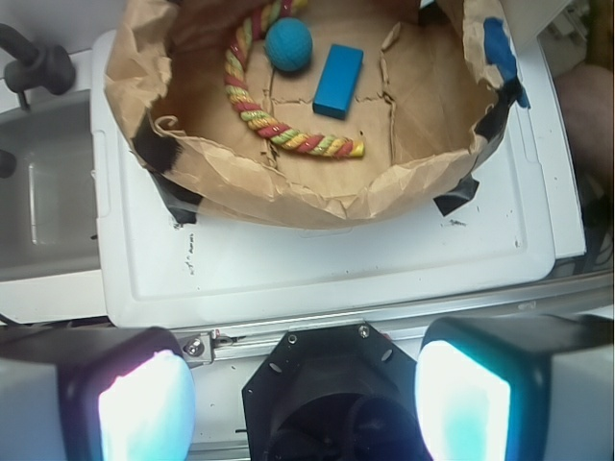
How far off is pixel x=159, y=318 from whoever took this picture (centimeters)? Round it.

~28 cm

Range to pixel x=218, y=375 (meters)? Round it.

~0.28 m

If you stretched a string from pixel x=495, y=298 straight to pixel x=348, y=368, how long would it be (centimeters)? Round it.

~15 cm

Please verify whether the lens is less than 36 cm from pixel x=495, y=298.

Yes

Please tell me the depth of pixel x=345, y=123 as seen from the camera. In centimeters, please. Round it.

~28 cm

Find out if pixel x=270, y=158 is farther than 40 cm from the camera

No

